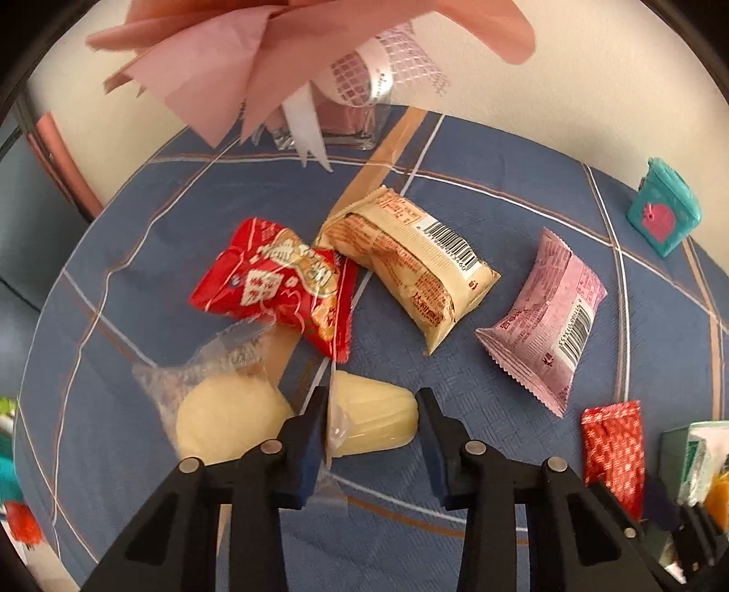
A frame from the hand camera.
Query: From the viewpoint of this shot, is the pink packet near (547, 318) under 21 cm away? True or false?
Result: True
Query: the depth at the spot at pixel (590, 315)? Reply in plain English.
Result: Somewhere near 12.0 cm.
Query: distance from camera to the beige packet near (410, 264)? Reply in plain English.
Result: It's 13.3 cm away.
Query: How far is the pale yellow jelly cup near (372, 421) to the red snack bag near (278, 282)? Reply in plain English.
Result: Best guess: 7.6 cm.
